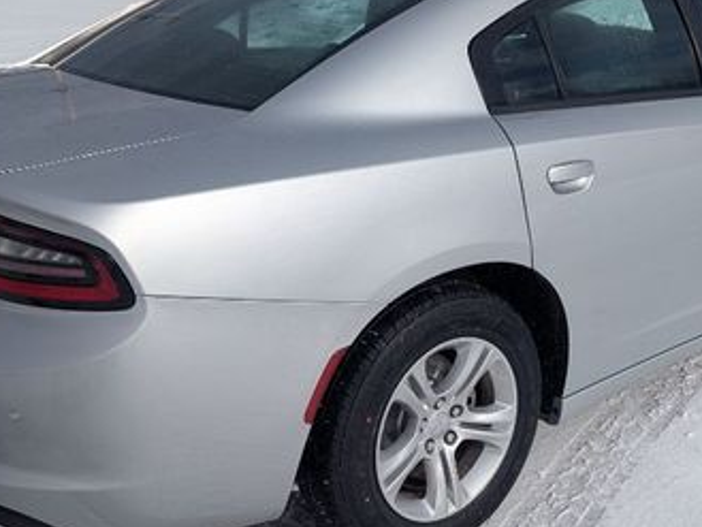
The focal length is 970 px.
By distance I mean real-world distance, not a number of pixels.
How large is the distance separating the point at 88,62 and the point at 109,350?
134 centimetres

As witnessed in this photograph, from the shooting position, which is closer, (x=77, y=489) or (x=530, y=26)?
(x=77, y=489)

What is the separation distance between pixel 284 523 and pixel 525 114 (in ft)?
4.19

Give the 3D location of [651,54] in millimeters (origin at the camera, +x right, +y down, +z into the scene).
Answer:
(882, -612, 2808)

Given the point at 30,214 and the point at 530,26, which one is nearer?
the point at 30,214

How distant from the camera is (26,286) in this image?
190 centimetres

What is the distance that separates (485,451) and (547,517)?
293mm

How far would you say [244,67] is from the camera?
250 centimetres

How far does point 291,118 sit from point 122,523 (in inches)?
37.2

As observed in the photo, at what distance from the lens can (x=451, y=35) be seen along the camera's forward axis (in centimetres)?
241

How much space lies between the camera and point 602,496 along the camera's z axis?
8.99ft

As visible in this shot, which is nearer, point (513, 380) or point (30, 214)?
point (30, 214)

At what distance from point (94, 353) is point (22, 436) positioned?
25 cm

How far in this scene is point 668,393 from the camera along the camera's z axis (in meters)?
3.30

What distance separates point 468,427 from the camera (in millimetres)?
2484

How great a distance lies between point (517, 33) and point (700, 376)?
157cm

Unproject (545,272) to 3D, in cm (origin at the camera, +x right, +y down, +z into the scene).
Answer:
(49, 2, 244)

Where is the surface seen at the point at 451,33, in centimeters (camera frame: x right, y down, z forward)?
(25, -58, 241)

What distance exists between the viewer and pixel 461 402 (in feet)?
7.98

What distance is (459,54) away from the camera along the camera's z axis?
7.89ft

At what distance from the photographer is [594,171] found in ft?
8.11
